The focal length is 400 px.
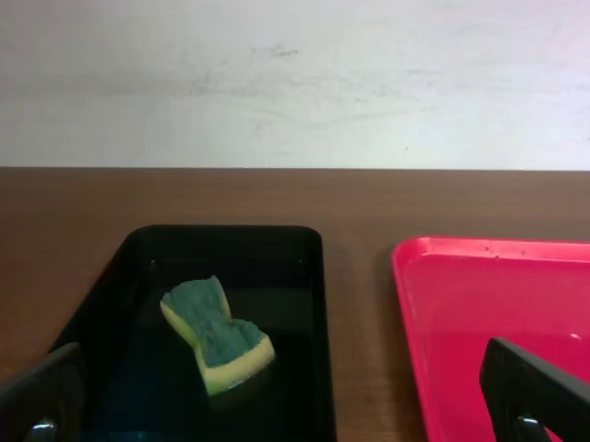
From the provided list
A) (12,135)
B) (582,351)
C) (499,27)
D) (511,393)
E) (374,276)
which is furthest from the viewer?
(12,135)

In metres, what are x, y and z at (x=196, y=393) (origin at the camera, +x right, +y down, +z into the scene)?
(-0.070, 0.122, 0.278)

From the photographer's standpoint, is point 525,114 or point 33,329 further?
point 525,114

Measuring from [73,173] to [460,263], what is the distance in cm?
56.3

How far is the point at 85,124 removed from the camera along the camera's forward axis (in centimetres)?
59.6

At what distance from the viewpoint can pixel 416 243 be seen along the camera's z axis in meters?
0.417

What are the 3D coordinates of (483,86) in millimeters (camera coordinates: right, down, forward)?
(262, -187, 557)

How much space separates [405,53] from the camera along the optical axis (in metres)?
0.536

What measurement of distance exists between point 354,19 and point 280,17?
0.096 meters

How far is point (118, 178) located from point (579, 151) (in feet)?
2.275

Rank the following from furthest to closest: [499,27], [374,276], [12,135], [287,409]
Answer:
[12,135] > [499,27] > [374,276] > [287,409]

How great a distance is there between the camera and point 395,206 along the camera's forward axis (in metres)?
0.517

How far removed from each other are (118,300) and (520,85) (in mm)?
573

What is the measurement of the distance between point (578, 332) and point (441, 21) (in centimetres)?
39.9

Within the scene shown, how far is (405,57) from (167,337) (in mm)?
458

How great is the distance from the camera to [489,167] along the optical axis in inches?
24.33

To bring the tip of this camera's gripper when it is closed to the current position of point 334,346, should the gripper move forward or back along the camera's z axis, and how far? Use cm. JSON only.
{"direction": "forward", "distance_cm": 22.2}

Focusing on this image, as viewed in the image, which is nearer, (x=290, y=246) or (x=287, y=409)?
(x=287, y=409)

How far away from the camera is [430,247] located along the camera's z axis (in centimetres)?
42.0

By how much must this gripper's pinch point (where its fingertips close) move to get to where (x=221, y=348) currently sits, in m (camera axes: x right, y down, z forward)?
(-0.048, 0.055, 0.181)

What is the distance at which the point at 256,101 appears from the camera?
1.881 feet

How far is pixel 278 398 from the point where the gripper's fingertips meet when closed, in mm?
202

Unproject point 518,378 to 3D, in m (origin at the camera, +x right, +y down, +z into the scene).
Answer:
(0.046, 0.033, 0.083)

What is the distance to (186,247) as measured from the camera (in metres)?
0.396

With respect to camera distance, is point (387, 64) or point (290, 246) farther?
point (387, 64)

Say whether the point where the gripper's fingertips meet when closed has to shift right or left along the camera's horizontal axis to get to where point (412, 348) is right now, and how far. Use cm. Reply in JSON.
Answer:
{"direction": "right", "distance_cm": 9.0}

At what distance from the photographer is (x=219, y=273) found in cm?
39.4
